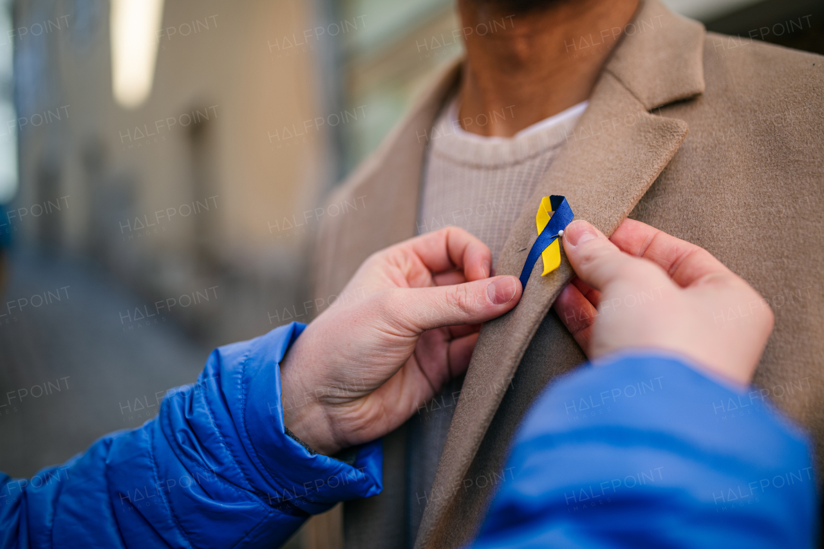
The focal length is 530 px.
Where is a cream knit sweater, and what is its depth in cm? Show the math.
Pixel: (486, 214)
Opposite edges: (411, 543), (503, 111)
Apparent size = sqrt((503 - 411)^2 + (543 - 111)^2) = 442 px
Real size: about 27.0 cm
Depth = focal length * real size / apparent size = 530 * 27.0 / 442 = 32.4 cm
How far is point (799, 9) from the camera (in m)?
0.413
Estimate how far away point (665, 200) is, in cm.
25.1
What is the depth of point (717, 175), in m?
0.243
